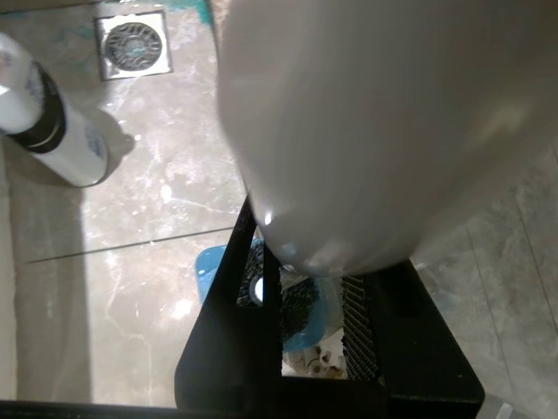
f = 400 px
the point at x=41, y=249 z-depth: 50.4 centimeters
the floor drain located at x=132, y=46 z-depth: 58.5 centimeters
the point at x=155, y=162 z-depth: 53.6 centimeters
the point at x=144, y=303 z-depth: 49.4 centimeters
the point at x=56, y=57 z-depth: 57.4 centimeters
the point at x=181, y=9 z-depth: 59.6 centimeters
